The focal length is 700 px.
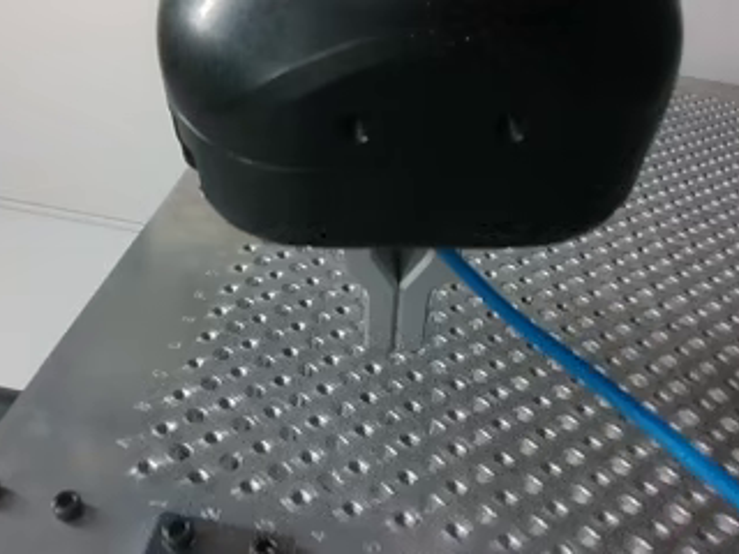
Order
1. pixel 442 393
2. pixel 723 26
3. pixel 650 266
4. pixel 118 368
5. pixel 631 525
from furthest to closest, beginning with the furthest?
pixel 723 26, pixel 650 266, pixel 442 393, pixel 118 368, pixel 631 525

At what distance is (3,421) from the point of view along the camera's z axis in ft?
0.897

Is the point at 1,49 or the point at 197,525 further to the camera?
the point at 1,49

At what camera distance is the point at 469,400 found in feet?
1.066

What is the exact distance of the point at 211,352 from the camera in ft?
1.061

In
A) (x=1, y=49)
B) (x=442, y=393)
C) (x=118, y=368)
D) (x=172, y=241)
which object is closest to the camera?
(x=118, y=368)

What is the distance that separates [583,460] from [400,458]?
8.1 centimetres

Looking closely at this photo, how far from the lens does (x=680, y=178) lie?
0.566 meters

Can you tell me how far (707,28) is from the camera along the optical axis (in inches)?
46.19

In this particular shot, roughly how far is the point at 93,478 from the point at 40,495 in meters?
0.019

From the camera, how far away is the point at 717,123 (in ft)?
2.244

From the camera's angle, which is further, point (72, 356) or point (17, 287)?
point (17, 287)

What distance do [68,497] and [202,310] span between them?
0.398 ft

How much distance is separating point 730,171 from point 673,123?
9.4 centimetres

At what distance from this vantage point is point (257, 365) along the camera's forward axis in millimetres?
324

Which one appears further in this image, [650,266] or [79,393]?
[650,266]

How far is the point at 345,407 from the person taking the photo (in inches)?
12.23

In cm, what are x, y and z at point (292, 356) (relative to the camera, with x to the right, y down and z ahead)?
(-3.7, 3.8, 33.1)

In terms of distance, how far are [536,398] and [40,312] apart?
4.021 feet

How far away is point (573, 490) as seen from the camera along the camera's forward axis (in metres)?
0.291

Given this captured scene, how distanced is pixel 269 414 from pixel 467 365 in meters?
0.103

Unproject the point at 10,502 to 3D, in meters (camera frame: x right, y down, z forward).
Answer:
(-0.128, 0.080, 0.244)

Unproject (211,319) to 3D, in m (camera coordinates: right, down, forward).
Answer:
(-0.078, 0.021, 0.343)
